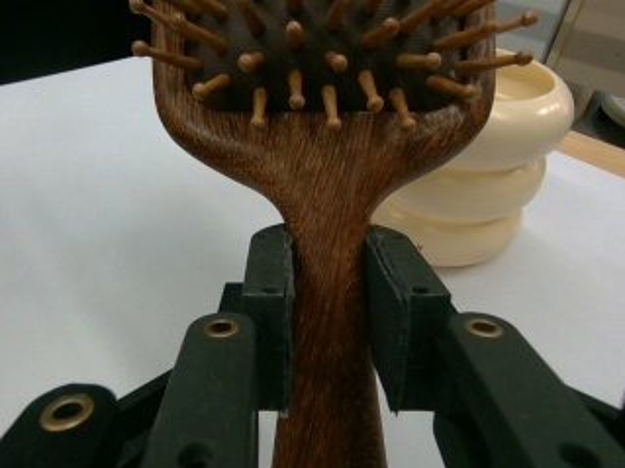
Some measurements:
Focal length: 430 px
Operator: State how much farther from the camera pixel (222, 263) is than the cream pot @ (488, 185). Tell me briefly.
Robot: The gap is 33 mm.
Operator: Please determine how far apart pixel (283, 165) and the cream pot @ (488, 185) are. Tell me briefly.
Robot: That's roughly 154 mm.
Operator: closest to cam between pixel (155, 341) and pixel (283, 165)? Tell me briefly.
Robot: Pixel (283, 165) is nearer the lens.
Operator: distance from camera to pixel (100, 173)? Tell me briefly.
Robot: 306 mm.
